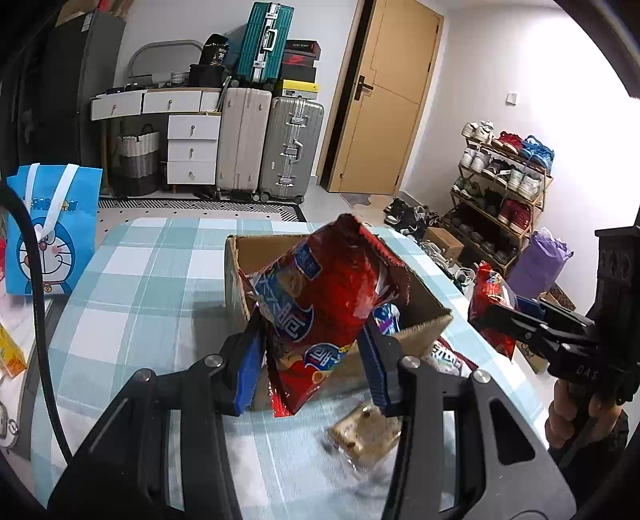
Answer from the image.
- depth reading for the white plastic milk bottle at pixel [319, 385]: Not in view.
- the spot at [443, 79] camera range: 2.23 meters.
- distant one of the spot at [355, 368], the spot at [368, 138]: The spot at [368, 138].
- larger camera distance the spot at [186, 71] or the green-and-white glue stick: No green-and-white glue stick visible.
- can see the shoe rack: True.
